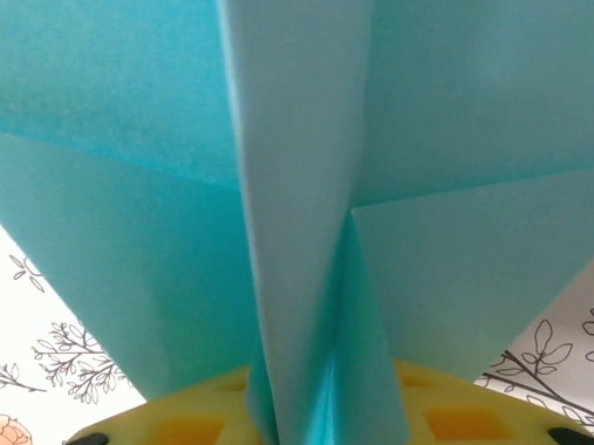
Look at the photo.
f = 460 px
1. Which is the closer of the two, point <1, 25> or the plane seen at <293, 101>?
plane seen at <293, 101>
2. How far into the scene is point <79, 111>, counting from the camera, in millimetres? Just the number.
85
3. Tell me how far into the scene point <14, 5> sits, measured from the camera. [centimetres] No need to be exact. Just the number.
8
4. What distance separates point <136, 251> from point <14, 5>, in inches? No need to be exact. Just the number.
2
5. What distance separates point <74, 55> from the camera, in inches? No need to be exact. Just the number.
3
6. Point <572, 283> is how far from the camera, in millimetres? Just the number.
88
